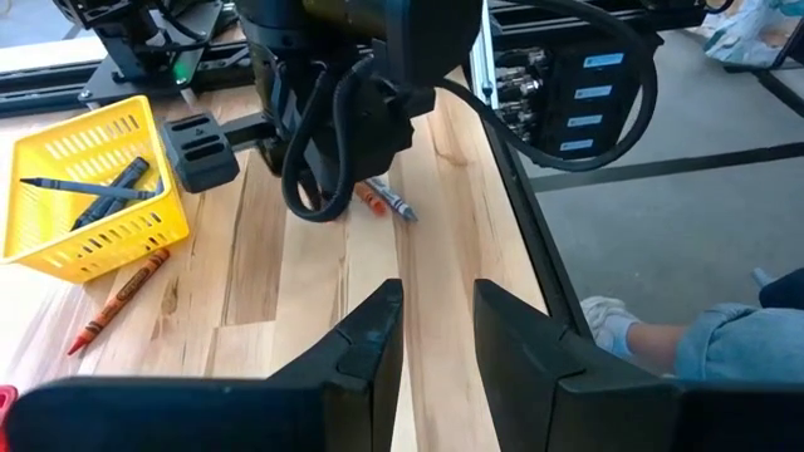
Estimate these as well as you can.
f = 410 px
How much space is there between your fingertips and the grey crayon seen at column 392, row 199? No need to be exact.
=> 230 millimetres.
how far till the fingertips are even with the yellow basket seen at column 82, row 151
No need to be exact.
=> 275 millimetres.
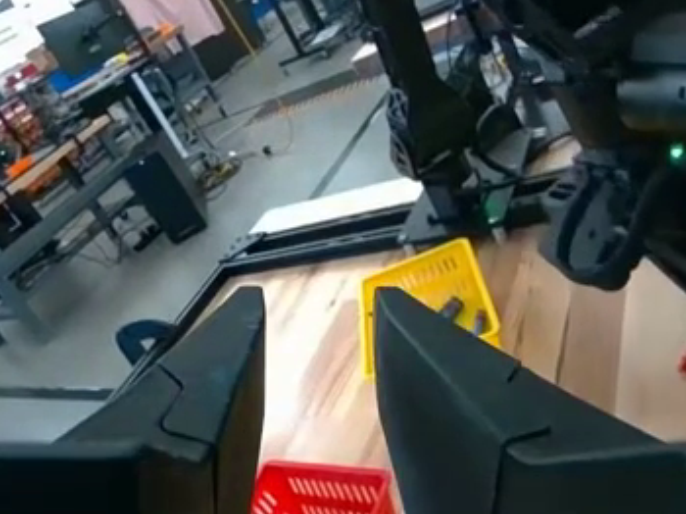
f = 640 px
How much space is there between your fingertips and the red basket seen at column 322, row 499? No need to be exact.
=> 396 millimetres.
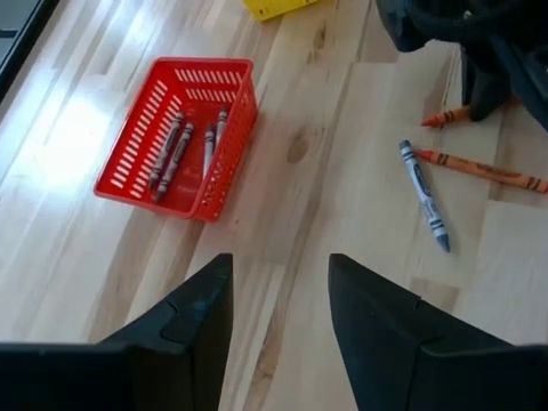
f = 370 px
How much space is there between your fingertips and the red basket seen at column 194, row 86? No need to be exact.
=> 315 millimetres.
